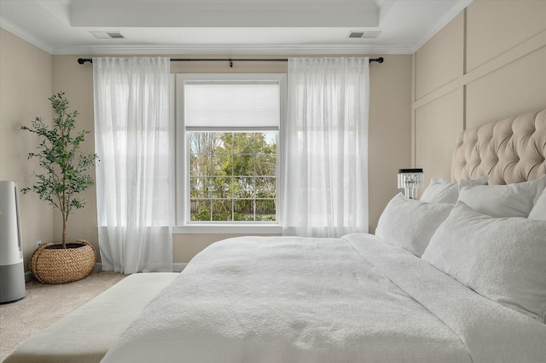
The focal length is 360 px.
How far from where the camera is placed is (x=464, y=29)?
3191 mm

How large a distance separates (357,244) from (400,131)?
7.94 ft

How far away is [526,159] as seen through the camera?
2.17 meters

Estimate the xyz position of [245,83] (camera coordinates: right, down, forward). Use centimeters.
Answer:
(-33, -118, 437)

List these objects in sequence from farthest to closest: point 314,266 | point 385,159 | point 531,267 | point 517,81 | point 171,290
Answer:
1. point 385,159
2. point 517,81
3. point 314,266
4. point 171,290
5. point 531,267

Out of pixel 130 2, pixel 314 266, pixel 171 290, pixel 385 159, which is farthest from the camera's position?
pixel 385 159

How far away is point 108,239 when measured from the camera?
4.31 m

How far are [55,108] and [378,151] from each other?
12.3 feet

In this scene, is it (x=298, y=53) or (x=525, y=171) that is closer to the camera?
(x=525, y=171)

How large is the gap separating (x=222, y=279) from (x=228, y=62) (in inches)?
129

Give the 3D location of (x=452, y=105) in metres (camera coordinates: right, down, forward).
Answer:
(1.68, -0.71, 3.41)

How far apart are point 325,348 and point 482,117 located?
2.59 metres

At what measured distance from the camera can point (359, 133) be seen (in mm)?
4262

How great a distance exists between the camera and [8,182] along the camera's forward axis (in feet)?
10.7

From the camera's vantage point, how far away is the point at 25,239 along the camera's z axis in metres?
3.92

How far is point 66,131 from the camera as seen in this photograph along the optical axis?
14.3 ft

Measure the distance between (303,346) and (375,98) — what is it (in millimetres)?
3817

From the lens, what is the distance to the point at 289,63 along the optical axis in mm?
4266

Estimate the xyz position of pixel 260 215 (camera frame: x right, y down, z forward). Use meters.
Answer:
(-0.15, 0.42, 4.56)

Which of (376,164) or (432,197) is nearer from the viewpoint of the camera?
(432,197)

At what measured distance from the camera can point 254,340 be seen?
42.9 inches

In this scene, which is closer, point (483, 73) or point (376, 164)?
point (483, 73)

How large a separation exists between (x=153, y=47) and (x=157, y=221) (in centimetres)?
205
